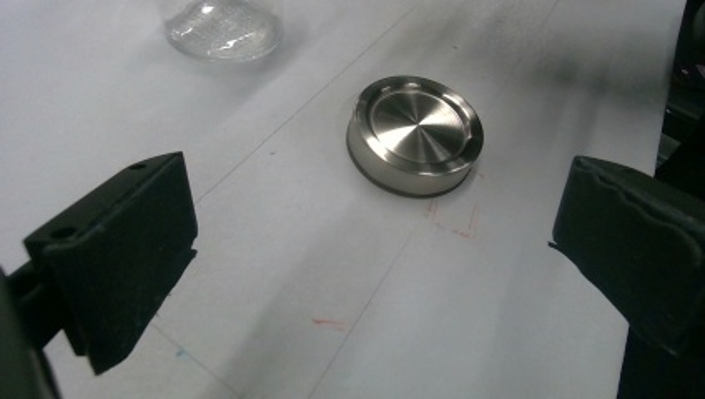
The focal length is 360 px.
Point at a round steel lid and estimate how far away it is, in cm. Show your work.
Position in the image: (414, 128)
Edges: (352, 116), (477, 157)
Apparent span = sqrt((477 - 352)^2 + (157 - 116)^2) = 132 px
Physical span ≈ 6.8 cm
Distance = focal length * physical span / apparent span = 360 * 6.8 / 132 = 18.5 cm
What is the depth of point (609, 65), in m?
0.28
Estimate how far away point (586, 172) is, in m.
0.08
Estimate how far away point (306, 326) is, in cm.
14.9
